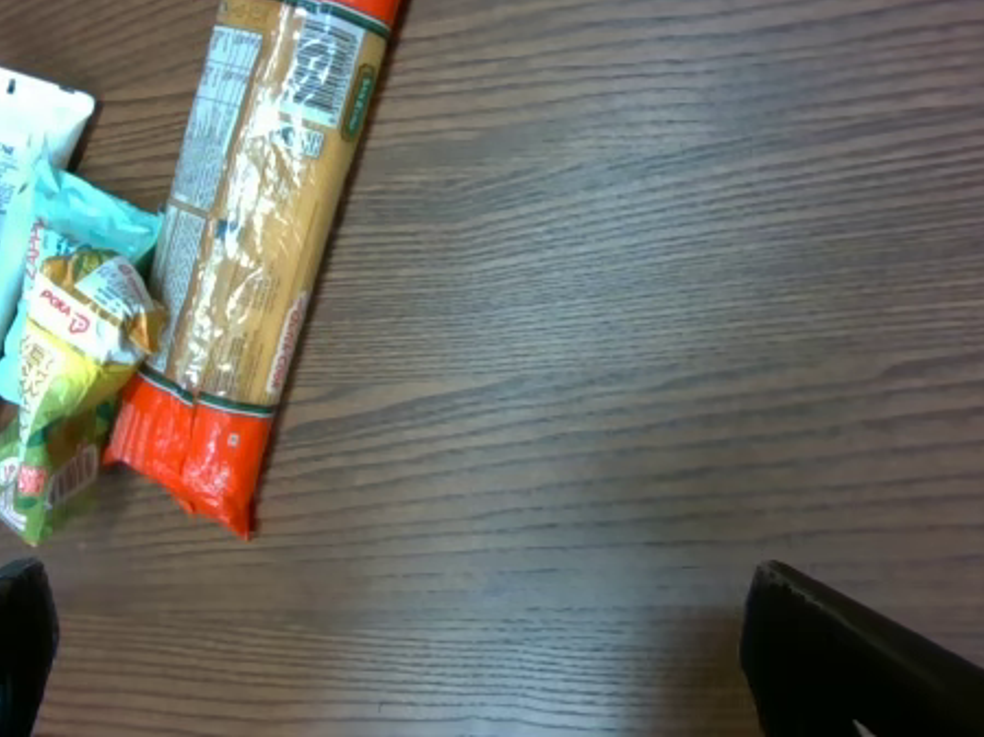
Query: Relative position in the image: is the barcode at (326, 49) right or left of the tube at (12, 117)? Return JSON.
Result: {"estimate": "right"}
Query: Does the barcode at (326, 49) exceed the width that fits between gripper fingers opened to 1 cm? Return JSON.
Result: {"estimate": true}
